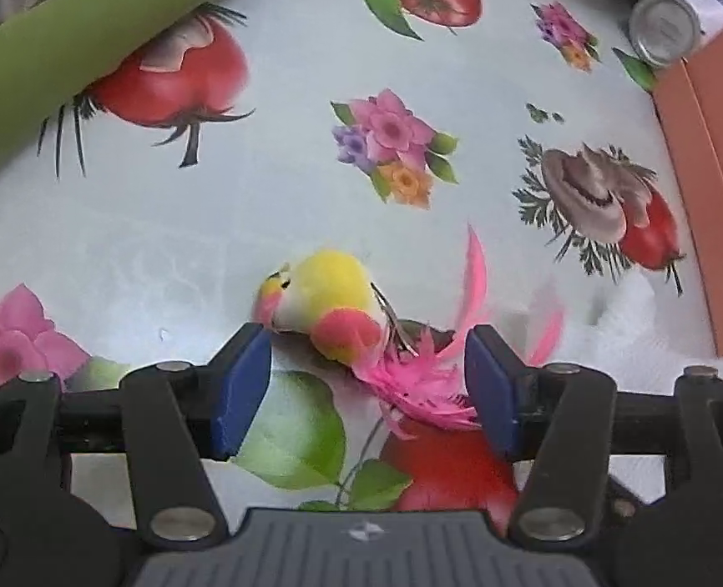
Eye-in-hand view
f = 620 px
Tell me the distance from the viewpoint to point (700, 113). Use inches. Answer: Point (700, 113) sits about 13.3 inches away.
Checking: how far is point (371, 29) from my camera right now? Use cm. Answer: Depth: 27.4 centimetres.
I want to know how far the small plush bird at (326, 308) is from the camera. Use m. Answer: Close to 0.172 metres.
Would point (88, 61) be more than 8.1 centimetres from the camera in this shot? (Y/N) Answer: Y
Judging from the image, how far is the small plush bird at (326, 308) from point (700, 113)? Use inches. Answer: Looks like 11.8 inches.
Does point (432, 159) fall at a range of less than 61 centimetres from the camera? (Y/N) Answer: Y
